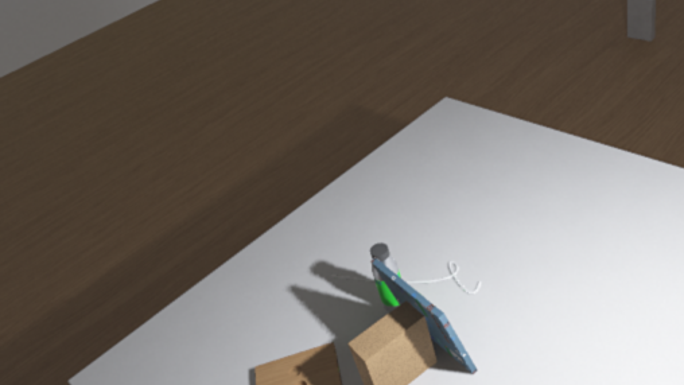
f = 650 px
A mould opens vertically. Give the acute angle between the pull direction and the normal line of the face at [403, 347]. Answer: Approximately 90°.
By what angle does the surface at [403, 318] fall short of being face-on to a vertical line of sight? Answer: Approximately 0°.
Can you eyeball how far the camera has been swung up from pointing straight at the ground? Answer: Approximately 54°.
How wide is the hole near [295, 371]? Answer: Approximately 2.1 cm.
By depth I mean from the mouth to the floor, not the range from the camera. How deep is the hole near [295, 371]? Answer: Approximately 0.5 cm.
